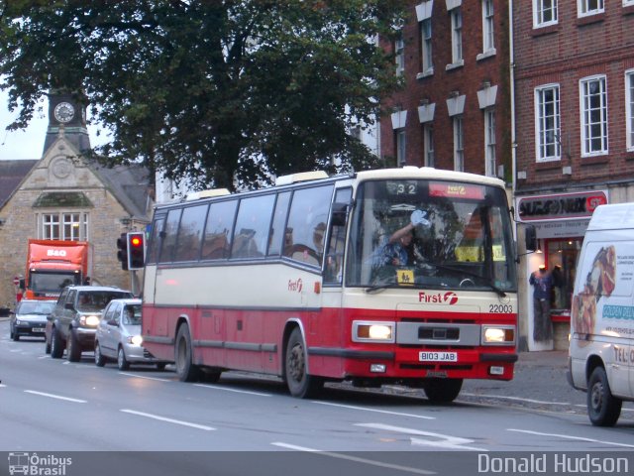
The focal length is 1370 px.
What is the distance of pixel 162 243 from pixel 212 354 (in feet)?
13.8

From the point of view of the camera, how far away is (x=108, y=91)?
118 feet

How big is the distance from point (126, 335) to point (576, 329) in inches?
577

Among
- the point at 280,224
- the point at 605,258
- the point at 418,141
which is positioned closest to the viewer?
the point at 605,258

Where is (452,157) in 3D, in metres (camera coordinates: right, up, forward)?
(3.64, 2.18, 37.03)

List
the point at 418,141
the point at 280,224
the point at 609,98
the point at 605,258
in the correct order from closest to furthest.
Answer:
the point at 605,258, the point at 280,224, the point at 609,98, the point at 418,141

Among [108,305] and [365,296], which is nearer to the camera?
[365,296]

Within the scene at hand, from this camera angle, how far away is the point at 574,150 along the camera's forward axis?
32125 millimetres

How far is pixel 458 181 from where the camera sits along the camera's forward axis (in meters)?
19.5

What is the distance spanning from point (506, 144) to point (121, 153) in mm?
9752

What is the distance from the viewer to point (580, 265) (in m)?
17.5

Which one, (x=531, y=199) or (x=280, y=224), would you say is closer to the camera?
(x=280, y=224)

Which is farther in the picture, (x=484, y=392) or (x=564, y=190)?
(x=564, y=190)

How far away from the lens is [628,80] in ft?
99.7

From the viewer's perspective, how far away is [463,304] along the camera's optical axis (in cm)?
1898

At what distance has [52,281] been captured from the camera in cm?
6134

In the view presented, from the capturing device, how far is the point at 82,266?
6200 cm

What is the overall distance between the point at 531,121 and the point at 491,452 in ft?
71.3

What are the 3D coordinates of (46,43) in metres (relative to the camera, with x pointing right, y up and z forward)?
(-7.04, 5.05, 35.69)

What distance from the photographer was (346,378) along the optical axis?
62.6 feet

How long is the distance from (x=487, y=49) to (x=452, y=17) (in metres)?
2.15

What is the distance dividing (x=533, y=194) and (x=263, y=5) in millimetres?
8201

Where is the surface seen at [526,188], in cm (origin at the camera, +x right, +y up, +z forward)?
(519, 121, 3403)
